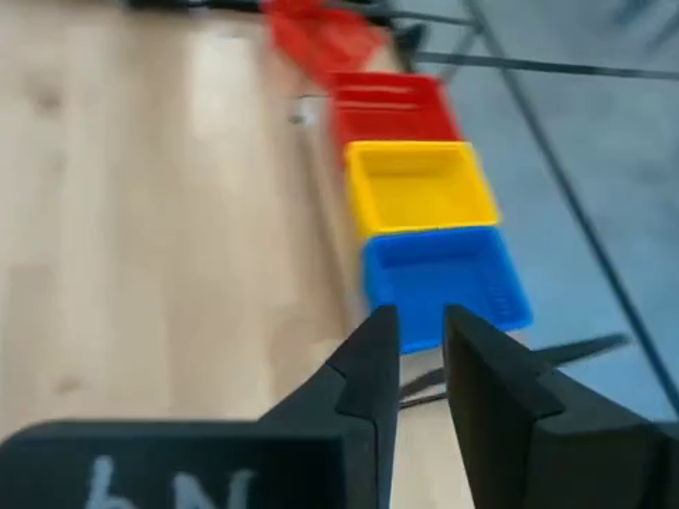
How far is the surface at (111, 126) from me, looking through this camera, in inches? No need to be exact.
I'd say 22 inches.
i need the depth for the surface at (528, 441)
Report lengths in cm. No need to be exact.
That's 6 centimetres.
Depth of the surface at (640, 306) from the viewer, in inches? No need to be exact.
I'd estimate 71 inches.
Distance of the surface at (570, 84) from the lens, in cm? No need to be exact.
Depth: 241 centimetres.
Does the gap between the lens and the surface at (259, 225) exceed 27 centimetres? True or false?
true
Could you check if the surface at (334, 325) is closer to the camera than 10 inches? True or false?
false
